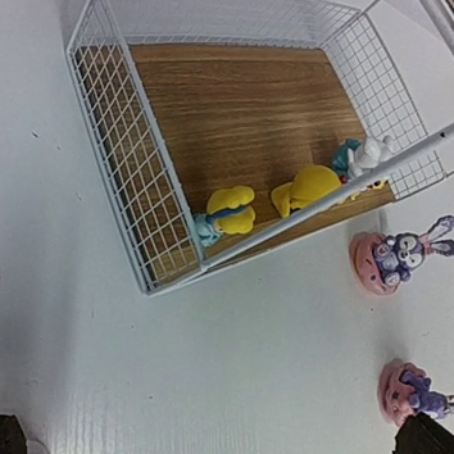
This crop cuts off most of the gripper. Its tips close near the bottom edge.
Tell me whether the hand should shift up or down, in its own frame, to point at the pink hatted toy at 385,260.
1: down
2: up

1

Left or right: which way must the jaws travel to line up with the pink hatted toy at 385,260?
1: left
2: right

2

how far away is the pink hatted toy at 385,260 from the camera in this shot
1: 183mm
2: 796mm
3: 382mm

3

